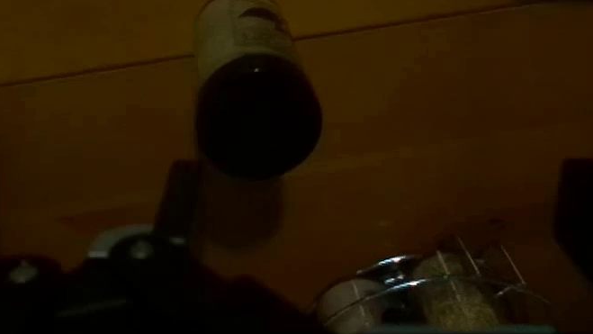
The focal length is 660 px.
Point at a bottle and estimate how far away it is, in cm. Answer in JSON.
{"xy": [254, 85], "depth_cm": 23.2}
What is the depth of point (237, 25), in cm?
26.3
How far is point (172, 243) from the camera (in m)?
0.12
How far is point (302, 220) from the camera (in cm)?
36.7
